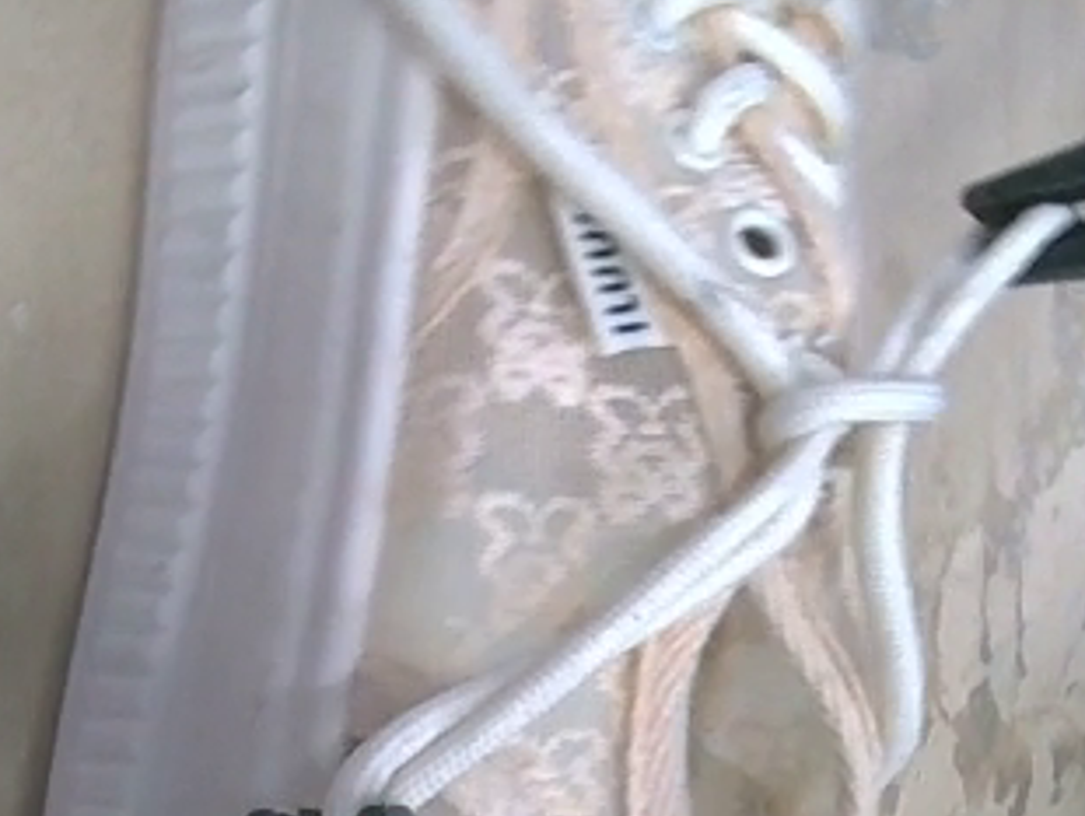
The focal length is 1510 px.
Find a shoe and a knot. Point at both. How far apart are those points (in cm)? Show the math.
Shoe: at (523, 408), depth ≈ 16.0 cm
Knot: at (862, 400), depth ≈ 16.8 cm
Gap in the image plane ≈ 3.9 cm
Depth gap = 16.8 - 16.0 = 0.8 cm
Straight-line distance = √(gap in the image plane² + depth gap²) = √(3.9² + 0.8²) = 4.0 cm
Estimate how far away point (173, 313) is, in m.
0.181
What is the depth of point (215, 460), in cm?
17.5
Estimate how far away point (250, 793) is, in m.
0.163
